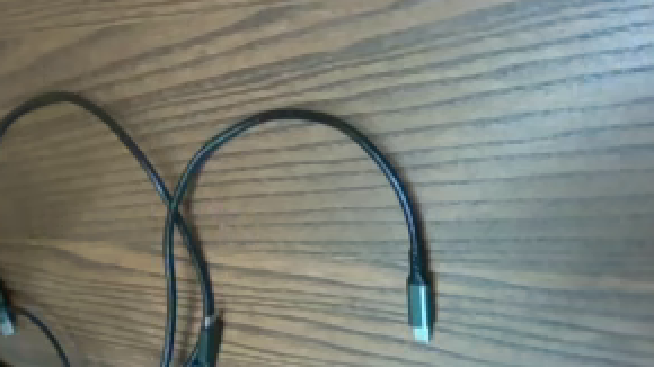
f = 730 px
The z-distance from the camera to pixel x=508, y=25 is 12 inches.
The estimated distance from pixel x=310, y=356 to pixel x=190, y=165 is 5 inches.
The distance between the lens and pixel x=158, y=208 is 15 inches.
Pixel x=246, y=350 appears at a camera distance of 15 inches.
